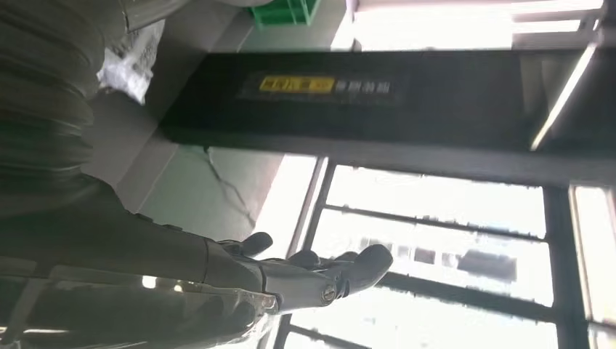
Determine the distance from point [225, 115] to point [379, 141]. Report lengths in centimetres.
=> 14.7
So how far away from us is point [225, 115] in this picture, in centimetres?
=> 29.5
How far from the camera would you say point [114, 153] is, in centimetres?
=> 27.3
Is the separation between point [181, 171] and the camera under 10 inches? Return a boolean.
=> False
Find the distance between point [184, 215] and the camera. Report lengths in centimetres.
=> 40.7
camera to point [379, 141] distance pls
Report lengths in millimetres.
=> 238
